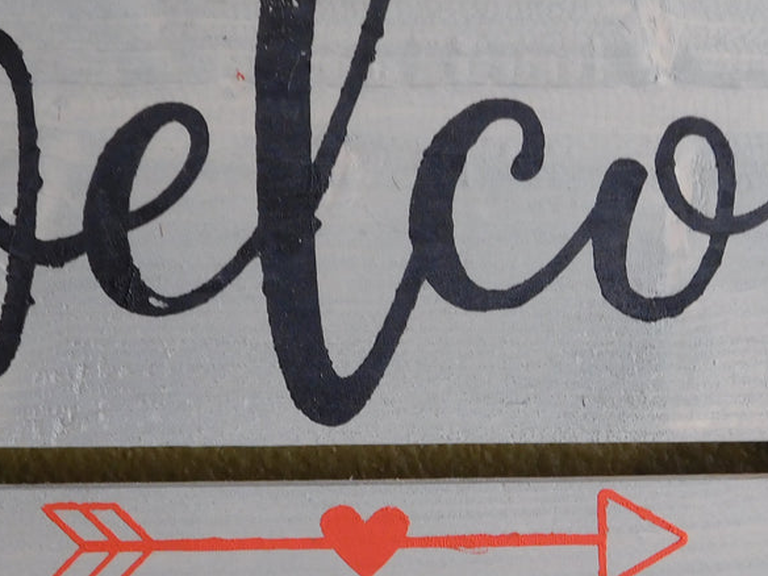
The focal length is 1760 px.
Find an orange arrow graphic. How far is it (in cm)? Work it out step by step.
Pixel: (355, 541)
Edges: (75, 546), (685, 535)
Size in the image = √((685 - 75)² + (546 - 535)²) = 610 px
Physical size ≈ 16.7 cm
Distance = focal length × physical size / size in the image = 1760 × 16.7 / 610 = 48.2 cm
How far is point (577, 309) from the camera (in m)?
0.479
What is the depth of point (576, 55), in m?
0.476
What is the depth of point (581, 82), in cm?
47.6
